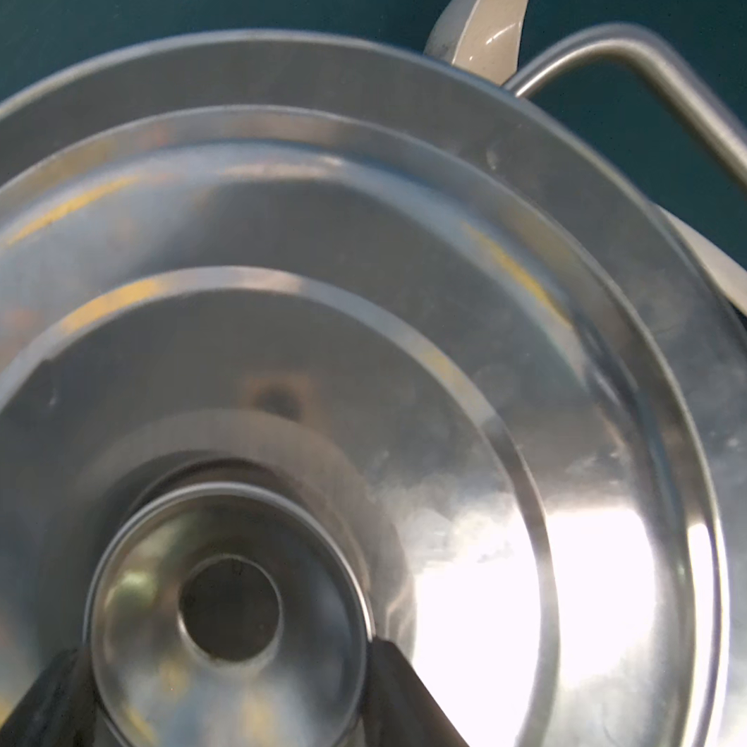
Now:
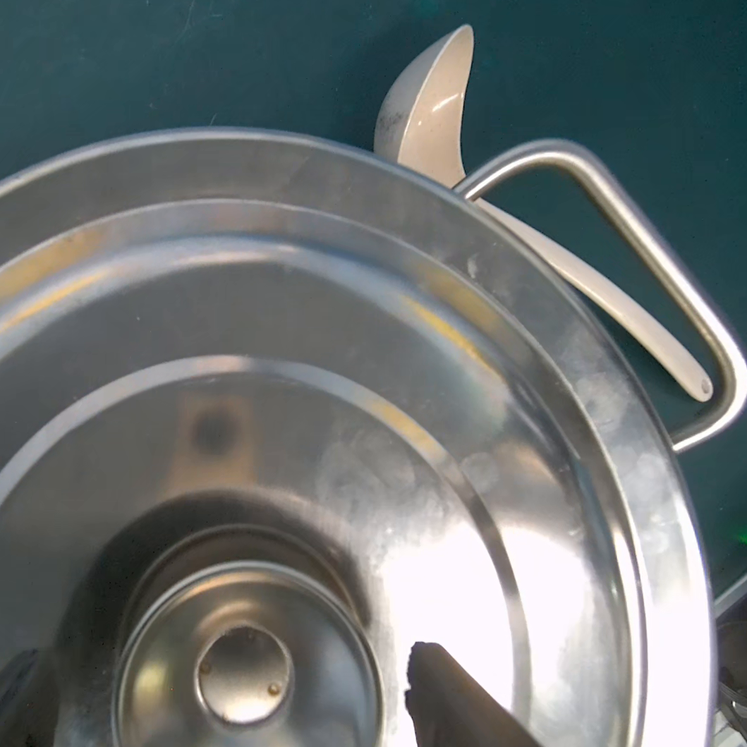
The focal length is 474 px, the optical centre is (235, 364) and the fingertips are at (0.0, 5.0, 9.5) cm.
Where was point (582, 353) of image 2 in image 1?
[633, 248]
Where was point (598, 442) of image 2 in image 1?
[657, 356]
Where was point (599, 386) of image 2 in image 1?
[655, 287]
